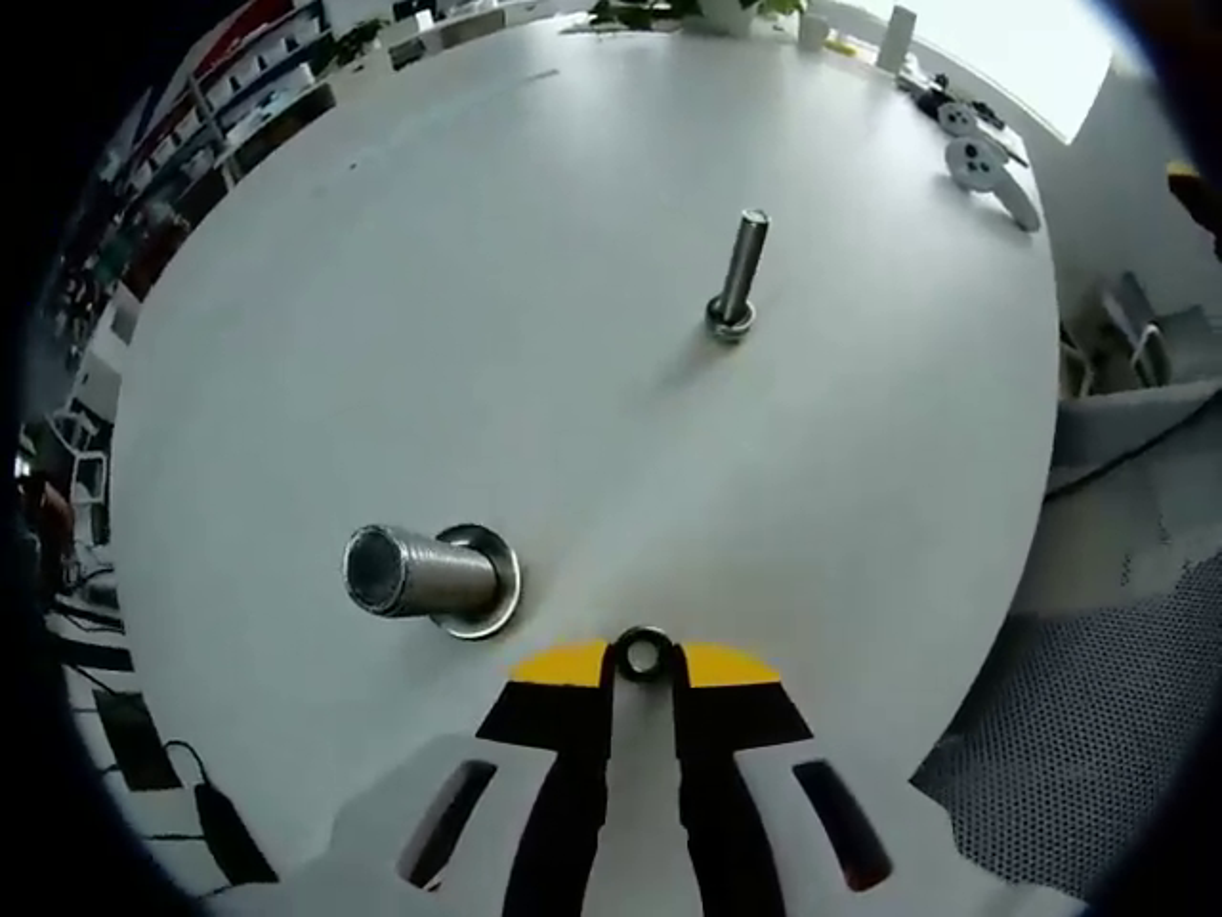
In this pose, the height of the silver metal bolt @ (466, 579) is 6.7 cm.
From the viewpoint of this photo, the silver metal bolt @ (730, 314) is 14.6 cm away.
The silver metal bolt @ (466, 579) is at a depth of 9.6 cm.
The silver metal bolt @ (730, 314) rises 6.1 cm from the table.
